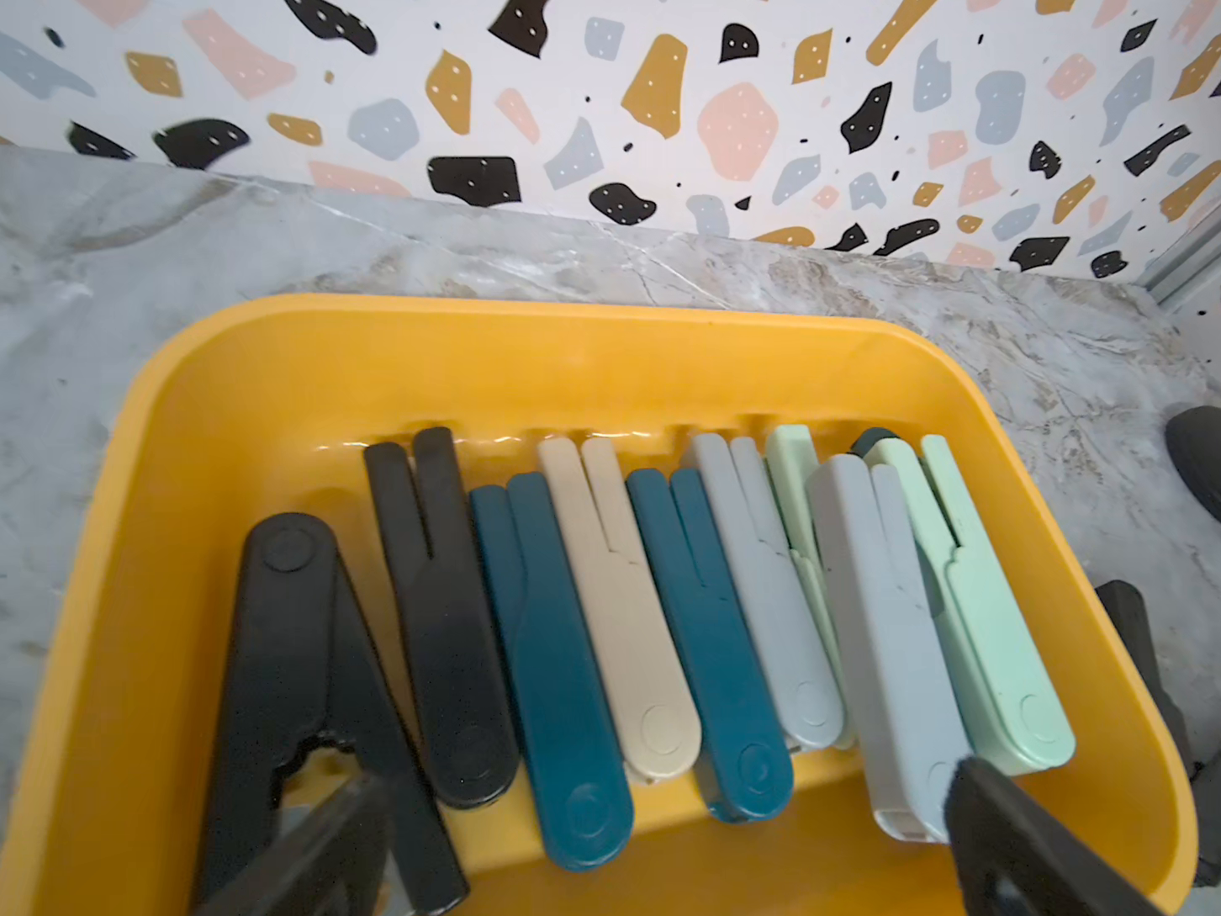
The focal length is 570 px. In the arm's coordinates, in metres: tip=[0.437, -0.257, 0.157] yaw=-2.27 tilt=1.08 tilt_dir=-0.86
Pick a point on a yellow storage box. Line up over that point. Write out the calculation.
Yellow storage box: pixel (557, 320)
Going straight down, the gripper lands at: (566, 838)
Error right in the picture: about -0.024 m
Error up in the picture: about 0.168 m
Picture right, in the arm's axes = (cos(yaw), sin(yaw)) = (cos(-2.27), sin(-2.27)) = (-0.644, -0.765)
Picture up, in the arm's axes = (-sin(yaw), cos(yaw)) = (0.765, -0.644)
Move = error right * picture right + error up * picture up = -0.024 * (-0.644, -0.765) + 0.168 * (0.765, -0.644) = (0.144, -0.090) m
Target = tip + move = (0.437, -0.257) + (0.144, -0.090) = (0.581, -0.347) m
Length of the move = sqrt(0.144^2 + (-0.090)^2) = 0.170 m
Lined up before moving (within 0.02 m)? 0.170 >= 0.02, so no
